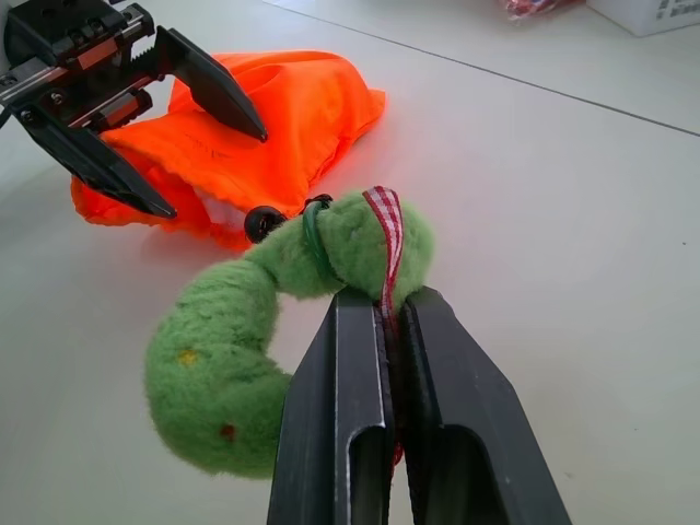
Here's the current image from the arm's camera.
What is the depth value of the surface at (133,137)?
19.5 cm

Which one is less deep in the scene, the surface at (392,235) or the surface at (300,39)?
the surface at (392,235)

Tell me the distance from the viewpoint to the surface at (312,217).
9.9 cm

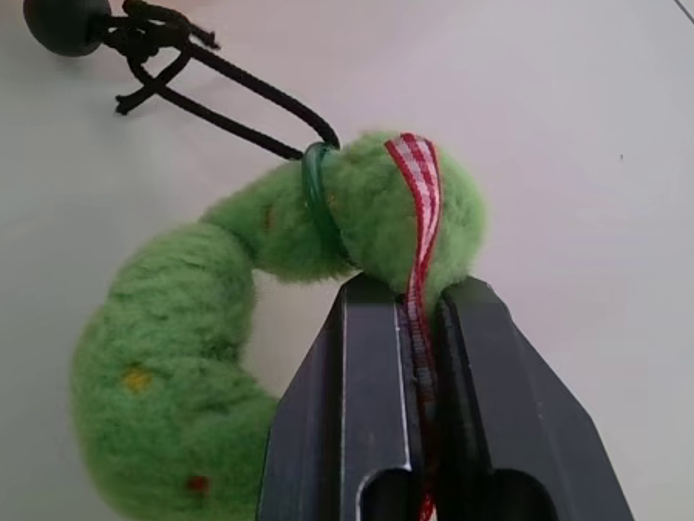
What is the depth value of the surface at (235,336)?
9.6 cm

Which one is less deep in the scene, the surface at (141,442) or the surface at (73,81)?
the surface at (141,442)

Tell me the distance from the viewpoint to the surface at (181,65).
14.6 cm

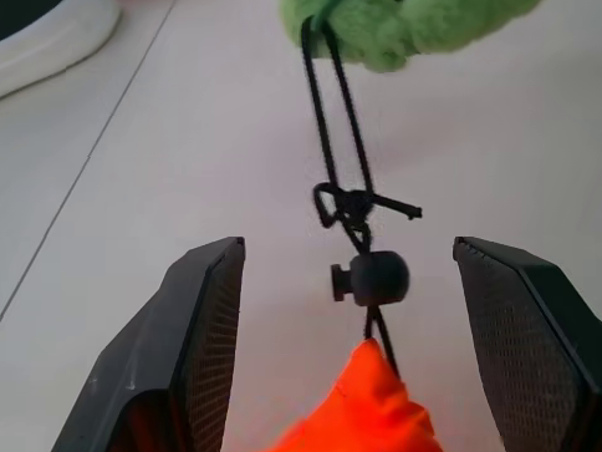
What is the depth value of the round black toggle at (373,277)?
12.0 cm

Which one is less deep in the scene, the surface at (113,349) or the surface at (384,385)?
the surface at (113,349)

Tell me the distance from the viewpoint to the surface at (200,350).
6.7 cm

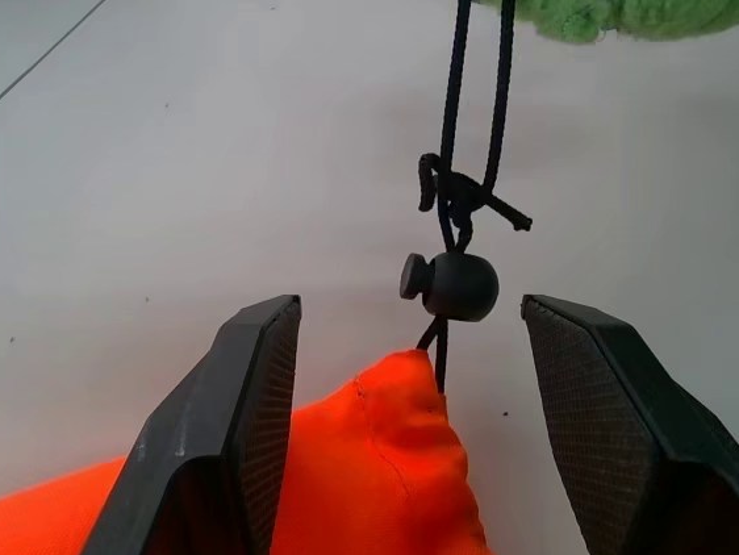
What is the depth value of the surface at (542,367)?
10.0 cm

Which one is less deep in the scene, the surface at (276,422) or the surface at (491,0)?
the surface at (276,422)

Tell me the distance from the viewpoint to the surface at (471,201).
10.7 cm

